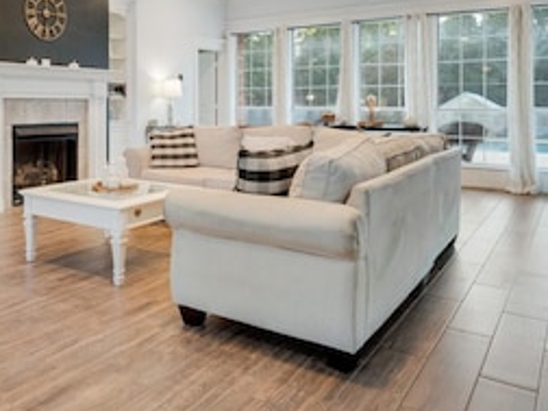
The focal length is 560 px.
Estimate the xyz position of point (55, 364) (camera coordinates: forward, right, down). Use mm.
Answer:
(2396, -956, 675)

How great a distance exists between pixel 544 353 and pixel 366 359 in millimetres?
827

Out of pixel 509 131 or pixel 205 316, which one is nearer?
pixel 205 316

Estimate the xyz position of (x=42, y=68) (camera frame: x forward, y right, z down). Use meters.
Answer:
(5.30, -2.42, -1.41)

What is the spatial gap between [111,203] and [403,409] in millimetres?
1913

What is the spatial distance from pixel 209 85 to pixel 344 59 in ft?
7.40

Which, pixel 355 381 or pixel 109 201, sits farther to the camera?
pixel 109 201

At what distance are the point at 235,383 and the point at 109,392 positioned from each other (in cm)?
51

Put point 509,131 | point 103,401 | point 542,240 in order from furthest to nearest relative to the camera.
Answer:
point 509,131, point 542,240, point 103,401

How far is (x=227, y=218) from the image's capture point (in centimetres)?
262

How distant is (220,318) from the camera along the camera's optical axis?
121 inches

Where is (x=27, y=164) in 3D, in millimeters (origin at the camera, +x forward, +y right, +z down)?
(5657, -2701, -429)

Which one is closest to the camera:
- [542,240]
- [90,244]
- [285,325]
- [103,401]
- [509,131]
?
[103,401]

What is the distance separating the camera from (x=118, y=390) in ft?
7.40

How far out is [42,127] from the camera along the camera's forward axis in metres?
5.56

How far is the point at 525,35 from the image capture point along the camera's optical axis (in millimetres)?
7302

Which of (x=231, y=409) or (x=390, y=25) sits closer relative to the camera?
(x=231, y=409)

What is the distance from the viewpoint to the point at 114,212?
3.34 metres

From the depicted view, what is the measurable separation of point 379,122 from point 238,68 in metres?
2.65

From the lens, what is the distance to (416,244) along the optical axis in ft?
11.0

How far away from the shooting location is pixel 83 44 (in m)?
5.94

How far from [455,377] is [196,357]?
3.48ft

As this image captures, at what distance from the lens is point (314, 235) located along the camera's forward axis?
2.45 metres
